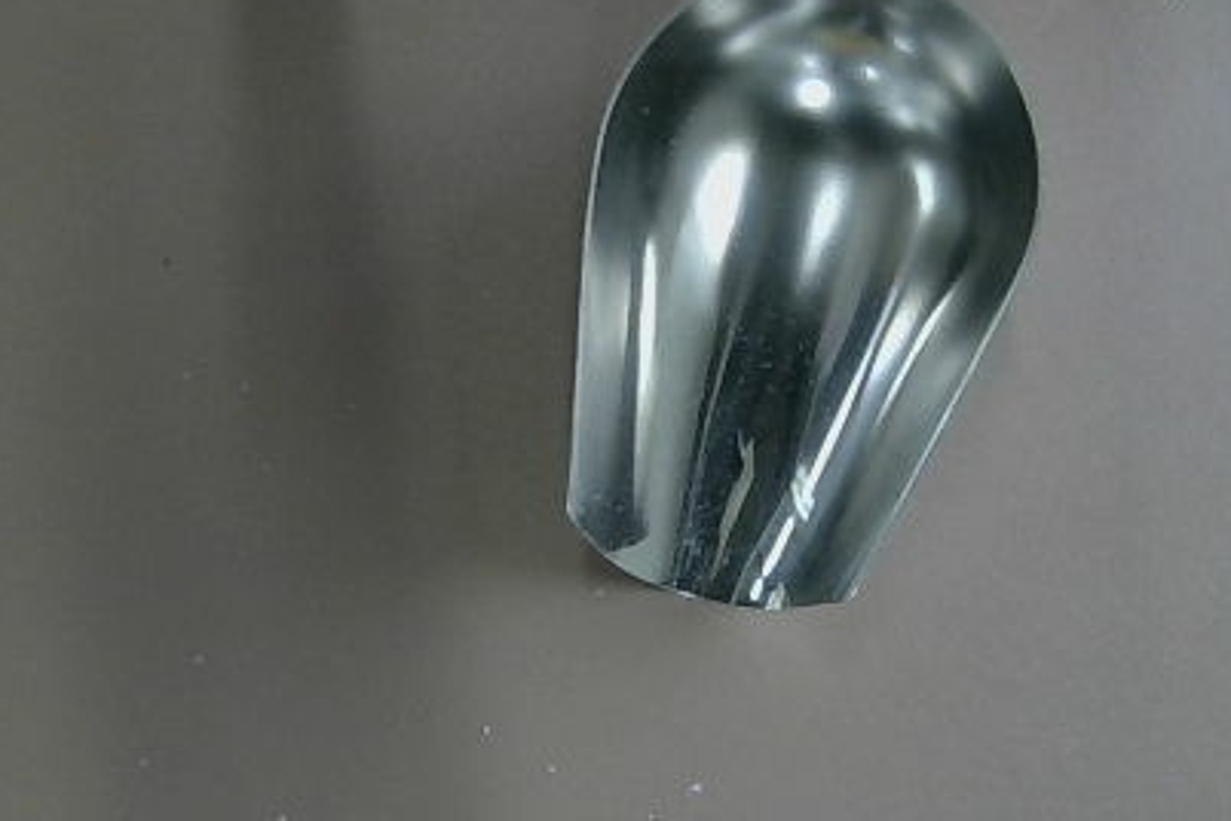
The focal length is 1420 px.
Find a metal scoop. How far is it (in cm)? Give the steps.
Pixel: (813, 185)
Opposite edges: (603, 138), (1033, 199)
Size in pixels = √((1033 − 603)² + (199 − 138)²) = 434 px
Actual size ≈ 9.6 cm
Depth = focal length × actual size ÷ size in pixels = 1420 × 9.6 ÷ 434 = 31.4 cm
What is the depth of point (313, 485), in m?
0.347
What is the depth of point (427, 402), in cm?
34.7
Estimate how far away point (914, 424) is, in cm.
33.0
